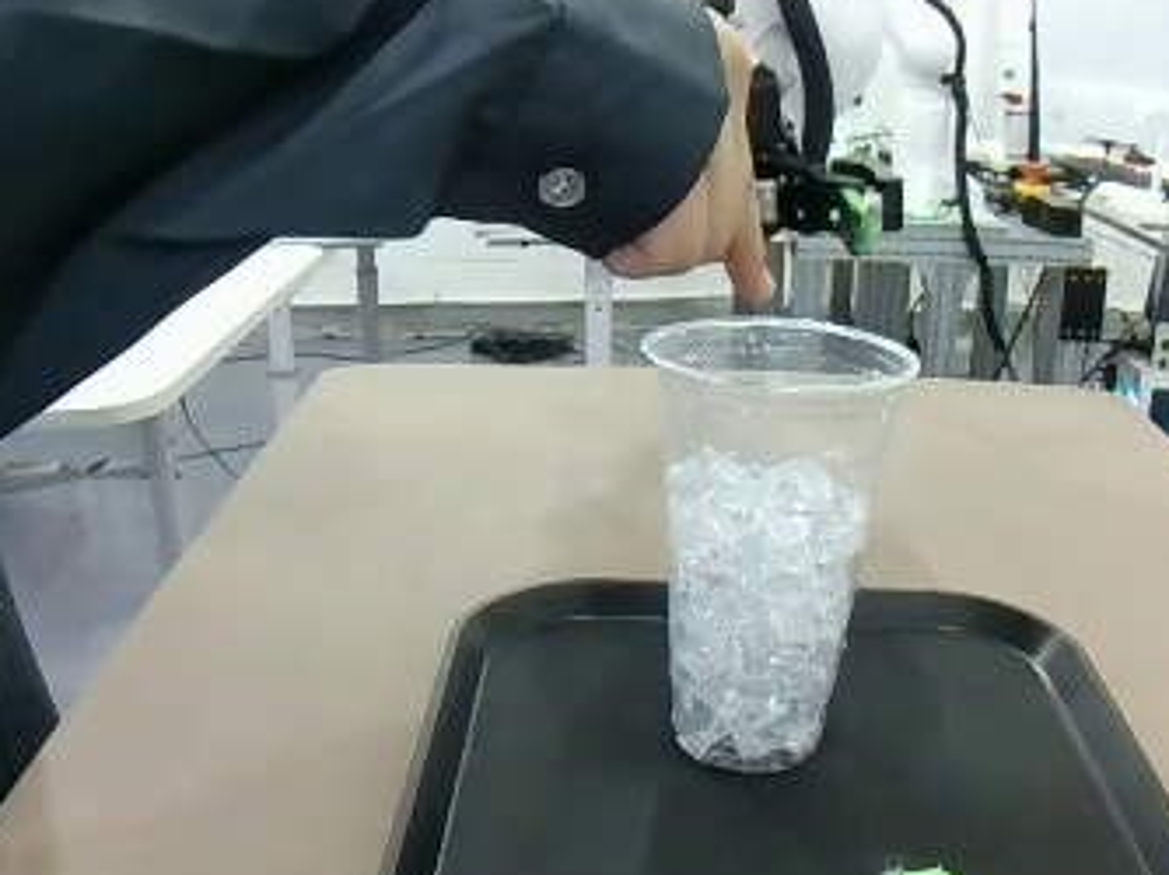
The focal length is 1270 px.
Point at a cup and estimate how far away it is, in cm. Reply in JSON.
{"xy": [771, 551], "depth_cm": 40.1}
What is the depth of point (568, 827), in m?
0.42
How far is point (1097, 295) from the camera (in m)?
2.30
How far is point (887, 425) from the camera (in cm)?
39.1
